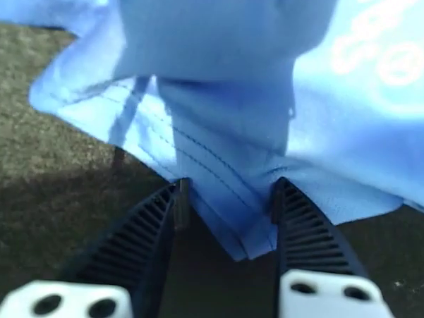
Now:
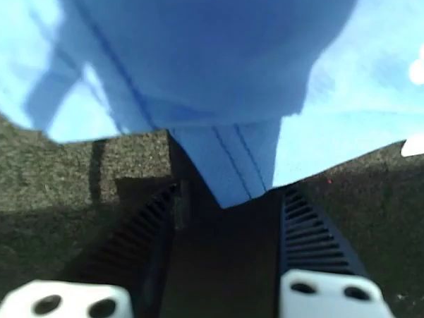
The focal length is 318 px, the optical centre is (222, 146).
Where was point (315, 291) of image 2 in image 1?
on the gripper
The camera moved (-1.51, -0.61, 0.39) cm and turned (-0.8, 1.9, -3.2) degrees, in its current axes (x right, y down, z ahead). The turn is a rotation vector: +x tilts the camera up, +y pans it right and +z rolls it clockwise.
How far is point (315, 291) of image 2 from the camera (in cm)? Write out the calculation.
Same point in image 1: it moves with the camera, so can't triangulate
Estimated depth ≈ 7.7 cm
